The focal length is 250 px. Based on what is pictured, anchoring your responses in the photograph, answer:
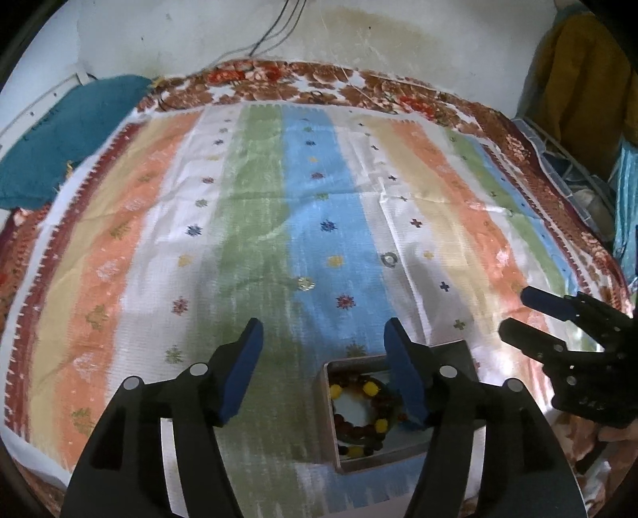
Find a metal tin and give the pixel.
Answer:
(327, 410)

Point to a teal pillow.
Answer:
(52,144)

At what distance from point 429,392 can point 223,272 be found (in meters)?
0.25

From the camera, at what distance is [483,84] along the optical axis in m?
0.74

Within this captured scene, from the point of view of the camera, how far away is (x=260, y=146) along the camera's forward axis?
1.420 feet

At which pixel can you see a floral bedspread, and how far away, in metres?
[278, 80], 0.662 metres

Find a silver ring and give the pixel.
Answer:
(388,259)

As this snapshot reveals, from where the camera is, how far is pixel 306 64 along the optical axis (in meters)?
0.68

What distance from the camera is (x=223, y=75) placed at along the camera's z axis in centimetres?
62.3

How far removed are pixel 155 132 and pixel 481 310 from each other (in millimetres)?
775

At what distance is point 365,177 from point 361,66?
2.246 feet

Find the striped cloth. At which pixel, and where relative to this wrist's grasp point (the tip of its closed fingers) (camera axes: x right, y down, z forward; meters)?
[278,199], offset (-0.067, -0.132, 0.229)

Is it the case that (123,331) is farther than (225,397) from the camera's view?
Yes

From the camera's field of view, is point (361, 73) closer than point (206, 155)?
No

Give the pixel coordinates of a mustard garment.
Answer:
(577, 80)

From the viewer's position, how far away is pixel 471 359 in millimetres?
184

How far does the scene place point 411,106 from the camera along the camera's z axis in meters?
0.69

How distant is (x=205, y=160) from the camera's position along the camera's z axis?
15.31 inches

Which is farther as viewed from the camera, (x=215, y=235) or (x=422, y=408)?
(x=215, y=235)

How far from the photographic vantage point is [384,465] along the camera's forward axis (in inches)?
4.89

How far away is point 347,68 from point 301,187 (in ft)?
2.28

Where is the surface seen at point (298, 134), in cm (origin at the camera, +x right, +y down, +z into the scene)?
(-5.3, -28.0, 47.9)

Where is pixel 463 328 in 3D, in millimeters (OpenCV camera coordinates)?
(178, 83, 268)
